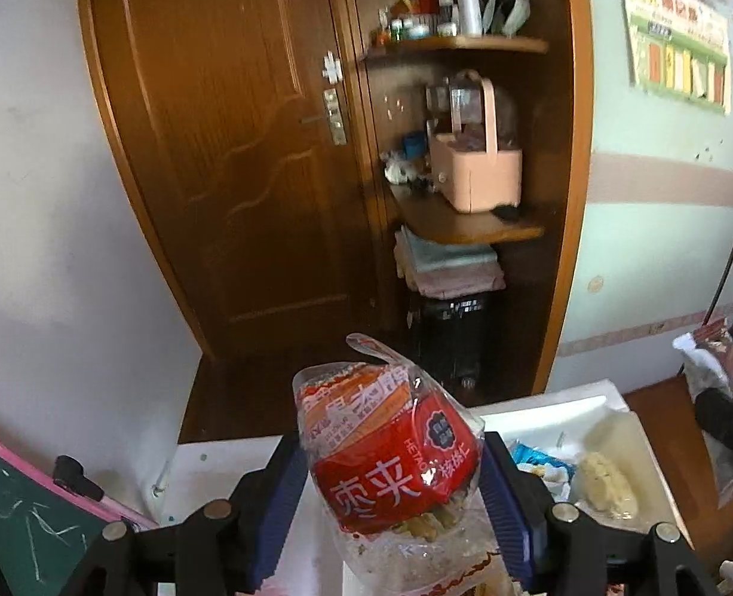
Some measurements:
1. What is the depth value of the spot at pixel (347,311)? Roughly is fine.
About 1551 mm
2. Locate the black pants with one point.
No black pants in view, so I can't say.
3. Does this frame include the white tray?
Yes
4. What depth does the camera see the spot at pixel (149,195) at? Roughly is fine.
About 1166 mm
